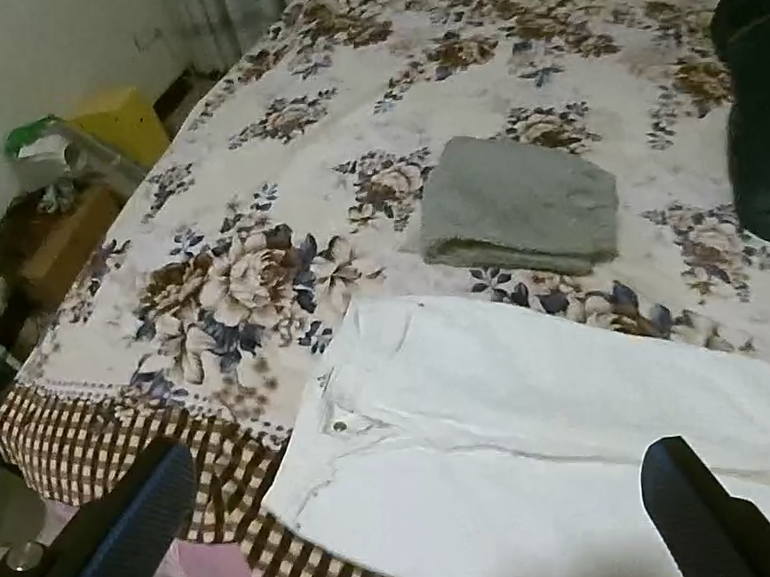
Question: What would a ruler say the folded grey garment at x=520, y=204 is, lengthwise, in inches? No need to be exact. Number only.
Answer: 12

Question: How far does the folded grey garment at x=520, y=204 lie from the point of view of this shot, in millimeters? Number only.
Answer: 789

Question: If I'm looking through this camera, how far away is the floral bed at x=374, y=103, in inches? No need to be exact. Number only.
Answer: 44

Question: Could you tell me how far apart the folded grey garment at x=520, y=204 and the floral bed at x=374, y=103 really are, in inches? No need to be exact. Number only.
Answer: 19

